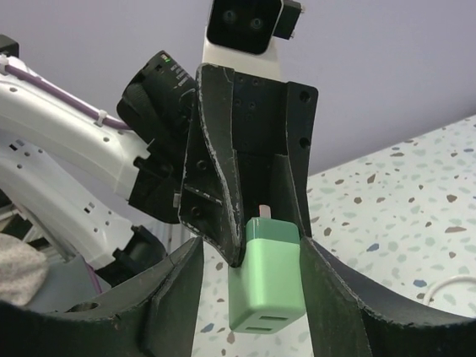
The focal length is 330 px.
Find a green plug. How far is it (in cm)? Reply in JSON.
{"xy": [267, 302], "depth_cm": 13.2}
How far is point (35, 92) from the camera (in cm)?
31.3
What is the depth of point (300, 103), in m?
0.21
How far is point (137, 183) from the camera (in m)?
0.32
